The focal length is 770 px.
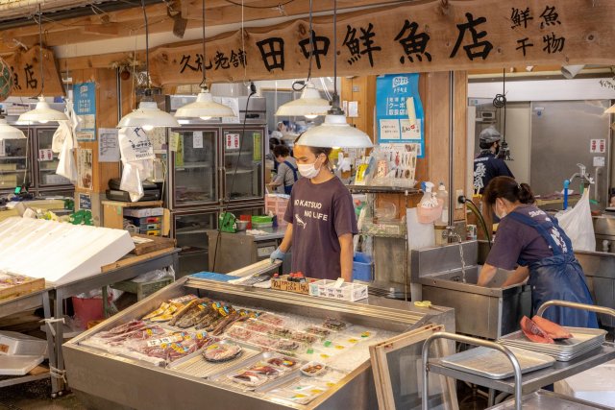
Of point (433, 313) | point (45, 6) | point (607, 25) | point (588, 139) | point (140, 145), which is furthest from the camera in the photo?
point (588, 139)

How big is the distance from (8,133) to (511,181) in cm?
458

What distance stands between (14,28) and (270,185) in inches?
167

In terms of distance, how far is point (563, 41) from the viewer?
16.9 ft

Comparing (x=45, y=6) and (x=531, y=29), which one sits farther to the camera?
(x=45, y=6)

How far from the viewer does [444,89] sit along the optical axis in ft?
21.6

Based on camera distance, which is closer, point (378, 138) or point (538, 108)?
point (378, 138)

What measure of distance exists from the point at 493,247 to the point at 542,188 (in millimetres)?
7404

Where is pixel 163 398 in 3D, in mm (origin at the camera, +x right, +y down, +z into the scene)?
(-776, 1048, 4137)

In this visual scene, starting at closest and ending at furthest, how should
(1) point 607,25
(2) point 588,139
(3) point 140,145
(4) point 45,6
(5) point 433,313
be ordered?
1. (5) point 433,313
2. (1) point 607,25
3. (4) point 45,6
4. (3) point 140,145
5. (2) point 588,139

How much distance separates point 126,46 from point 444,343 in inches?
262

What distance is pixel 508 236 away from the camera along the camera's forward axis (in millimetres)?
5348

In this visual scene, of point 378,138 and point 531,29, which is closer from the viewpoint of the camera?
point 531,29

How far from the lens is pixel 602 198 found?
11797 millimetres

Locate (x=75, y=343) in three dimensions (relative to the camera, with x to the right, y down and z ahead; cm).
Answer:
(-144, 86, 474)

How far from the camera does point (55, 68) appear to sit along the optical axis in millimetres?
10125

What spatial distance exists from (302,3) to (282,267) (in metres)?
2.49

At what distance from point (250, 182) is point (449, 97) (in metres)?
4.91

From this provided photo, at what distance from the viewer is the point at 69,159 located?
862 centimetres

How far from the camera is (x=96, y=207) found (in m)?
9.80

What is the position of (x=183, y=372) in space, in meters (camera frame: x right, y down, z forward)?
(-0.68, 0.91, 4.16)

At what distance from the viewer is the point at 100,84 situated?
31.8 ft

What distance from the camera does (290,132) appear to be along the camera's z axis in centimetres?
1548
